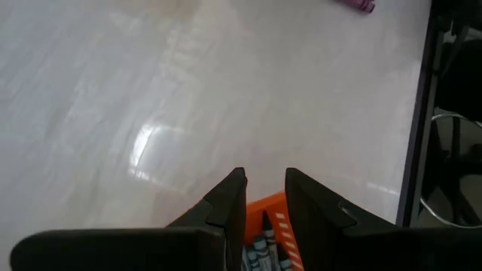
In this image, how far are the gripper's fingertips from the orange tray at (272, 215)?
(A) 6.7 centimeters
(B) 3.4 centimeters
(C) 13.5 centimeters
(D) 1.7 centimeters
A
